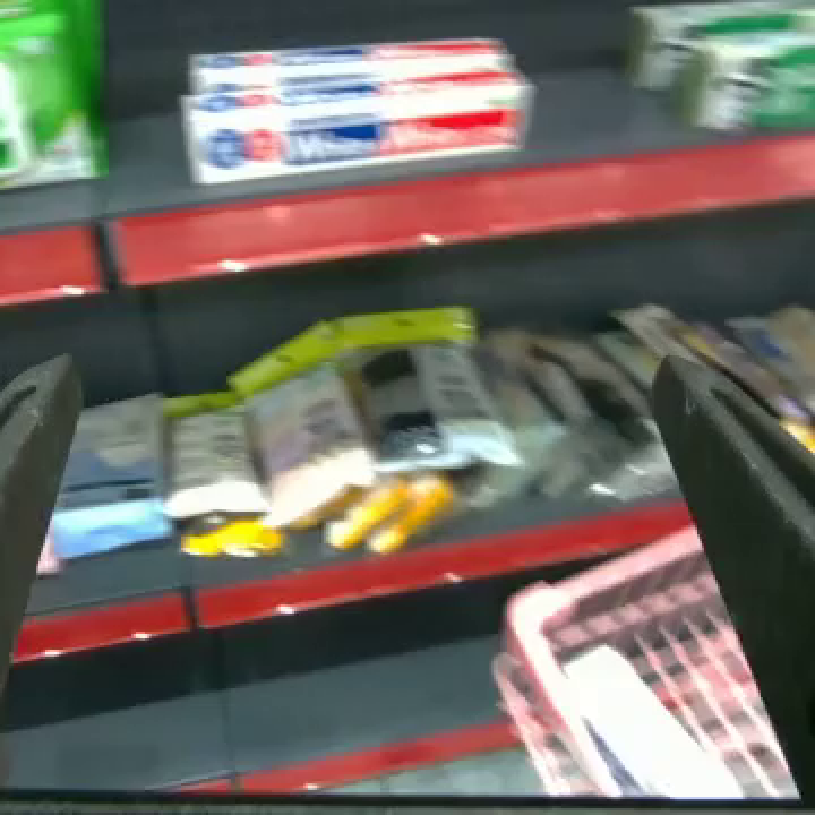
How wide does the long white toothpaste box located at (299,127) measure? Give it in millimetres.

52 mm.

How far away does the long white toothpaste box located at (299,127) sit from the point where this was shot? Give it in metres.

0.473 m.

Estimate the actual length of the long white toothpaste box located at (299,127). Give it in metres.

0.224 m.

